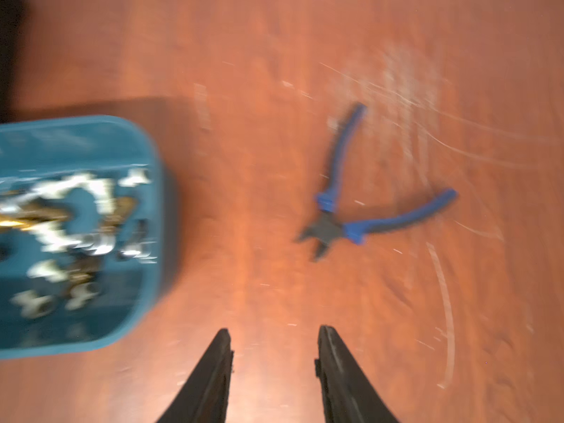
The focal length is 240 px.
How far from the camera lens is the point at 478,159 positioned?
24.0 cm

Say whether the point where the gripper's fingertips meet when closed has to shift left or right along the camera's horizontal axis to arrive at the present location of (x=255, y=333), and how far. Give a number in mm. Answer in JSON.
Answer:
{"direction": "left", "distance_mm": 24}

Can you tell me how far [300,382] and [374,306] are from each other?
0.091m

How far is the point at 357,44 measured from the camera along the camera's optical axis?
0.262 m

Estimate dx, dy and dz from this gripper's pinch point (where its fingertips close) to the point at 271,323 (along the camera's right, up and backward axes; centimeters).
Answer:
(-1.0, -4.7, -12.5)

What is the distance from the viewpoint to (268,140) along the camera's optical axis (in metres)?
0.247

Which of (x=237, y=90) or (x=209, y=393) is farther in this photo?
(x=237, y=90)

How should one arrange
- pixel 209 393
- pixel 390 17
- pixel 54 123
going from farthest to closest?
pixel 390 17, pixel 54 123, pixel 209 393

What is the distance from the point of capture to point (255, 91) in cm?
25.7

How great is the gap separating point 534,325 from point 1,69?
1.954ft

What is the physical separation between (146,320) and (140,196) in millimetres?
112

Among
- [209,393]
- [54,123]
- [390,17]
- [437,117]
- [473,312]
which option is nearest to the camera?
[209,393]

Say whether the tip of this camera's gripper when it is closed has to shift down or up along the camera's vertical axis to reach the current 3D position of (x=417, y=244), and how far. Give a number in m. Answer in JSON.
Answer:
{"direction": "up", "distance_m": 0.020}

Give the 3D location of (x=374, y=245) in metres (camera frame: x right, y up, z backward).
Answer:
(0.088, -0.030, -0.228)

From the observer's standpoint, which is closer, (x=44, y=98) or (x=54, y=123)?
(x=54, y=123)

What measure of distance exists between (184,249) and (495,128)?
0.336m

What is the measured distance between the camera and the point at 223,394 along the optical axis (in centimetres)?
8.2

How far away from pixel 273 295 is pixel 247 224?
0.068m

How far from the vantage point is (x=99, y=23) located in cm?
27.7

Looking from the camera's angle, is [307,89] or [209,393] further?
[307,89]

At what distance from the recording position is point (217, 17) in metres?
0.273

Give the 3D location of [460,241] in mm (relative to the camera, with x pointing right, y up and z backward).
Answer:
(169, -26, -228)

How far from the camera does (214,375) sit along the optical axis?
0.072 meters

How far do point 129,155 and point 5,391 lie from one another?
23.5 cm

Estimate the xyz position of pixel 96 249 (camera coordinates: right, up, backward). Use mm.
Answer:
(-180, -34, -228)

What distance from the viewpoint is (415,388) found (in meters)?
0.210

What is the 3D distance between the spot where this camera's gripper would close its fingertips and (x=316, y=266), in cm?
13.5
